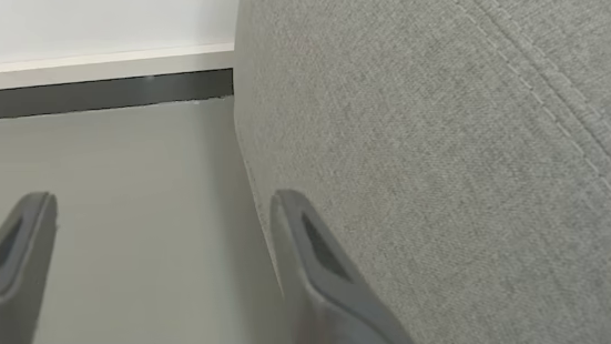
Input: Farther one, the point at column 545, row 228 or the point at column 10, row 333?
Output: The point at column 545, row 228
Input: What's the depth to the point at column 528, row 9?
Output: 0.182 m
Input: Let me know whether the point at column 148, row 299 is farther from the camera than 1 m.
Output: No
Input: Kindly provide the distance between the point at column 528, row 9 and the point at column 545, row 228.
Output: 0.070 m
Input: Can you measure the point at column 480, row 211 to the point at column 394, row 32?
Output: 0.079 m
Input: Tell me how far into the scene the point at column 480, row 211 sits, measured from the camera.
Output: 0.169 m
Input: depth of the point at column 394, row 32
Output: 0.214 m
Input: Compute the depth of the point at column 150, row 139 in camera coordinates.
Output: 0.556 m
